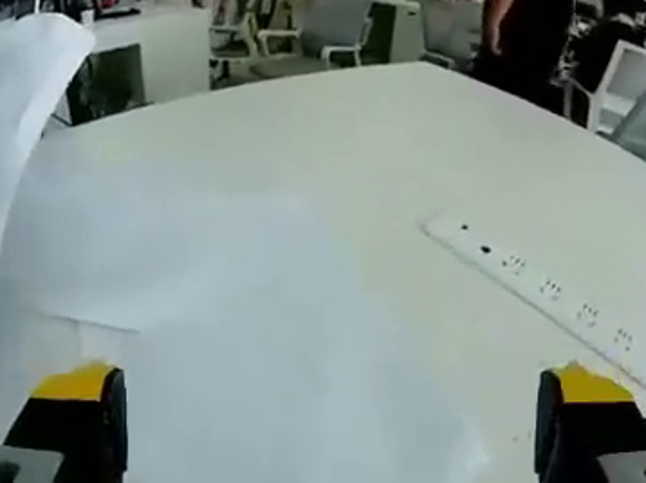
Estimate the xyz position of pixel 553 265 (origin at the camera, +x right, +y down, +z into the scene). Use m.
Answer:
(0.217, 0.028, 0.313)

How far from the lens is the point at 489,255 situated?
321mm

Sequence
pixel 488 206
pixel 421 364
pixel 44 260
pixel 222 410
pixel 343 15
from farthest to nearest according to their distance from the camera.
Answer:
pixel 343 15 → pixel 488 206 → pixel 44 260 → pixel 421 364 → pixel 222 410

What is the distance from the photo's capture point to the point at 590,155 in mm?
541

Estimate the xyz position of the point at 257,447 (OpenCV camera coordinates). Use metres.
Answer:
(-0.036, 0.113, 0.183)

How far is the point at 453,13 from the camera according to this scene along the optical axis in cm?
237.3

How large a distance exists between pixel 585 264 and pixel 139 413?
1.311ft

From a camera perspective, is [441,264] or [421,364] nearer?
[421,364]

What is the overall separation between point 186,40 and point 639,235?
2.055 meters

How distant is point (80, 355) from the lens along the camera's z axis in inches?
8.20

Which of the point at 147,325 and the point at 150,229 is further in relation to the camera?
the point at 150,229

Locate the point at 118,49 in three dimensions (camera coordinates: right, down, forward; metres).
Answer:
(-0.995, -0.894, 1.458)

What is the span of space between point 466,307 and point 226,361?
177 millimetres

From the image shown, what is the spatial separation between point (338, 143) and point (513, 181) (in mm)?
231

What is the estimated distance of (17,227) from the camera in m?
0.293

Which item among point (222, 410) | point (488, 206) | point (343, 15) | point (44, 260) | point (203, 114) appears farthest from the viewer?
point (343, 15)

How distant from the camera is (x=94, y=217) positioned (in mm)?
319

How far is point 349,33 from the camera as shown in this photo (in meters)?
1.945

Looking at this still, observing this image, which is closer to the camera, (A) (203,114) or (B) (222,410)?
(B) (222,410)

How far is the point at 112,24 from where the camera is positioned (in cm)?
143.1

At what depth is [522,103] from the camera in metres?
0.735

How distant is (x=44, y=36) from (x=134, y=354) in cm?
23.7

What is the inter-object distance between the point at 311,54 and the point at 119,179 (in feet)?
6.708
